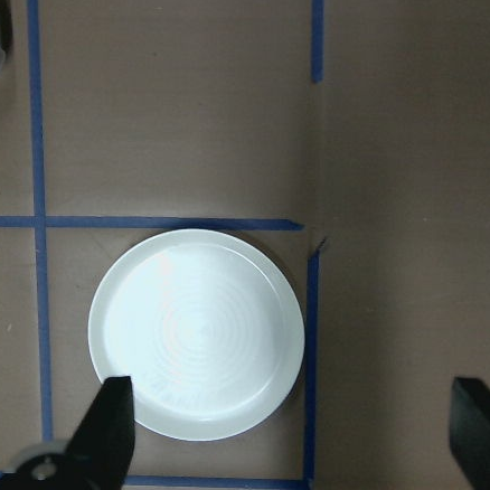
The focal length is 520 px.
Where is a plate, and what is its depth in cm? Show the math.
Location: (196, 316)
Edge pixels: (126, 253), (270, 414)
Size in the image = √((270 - 126)² + (414 - 253)²) = 216 px
Physical size ≈ 18.9 cm
Distance = focal length × physical size / size in the image = 520 × 18.9 / 216 = 45.5 cm
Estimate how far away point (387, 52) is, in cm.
42.9
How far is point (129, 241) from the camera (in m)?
0.454
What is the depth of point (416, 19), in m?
0.426
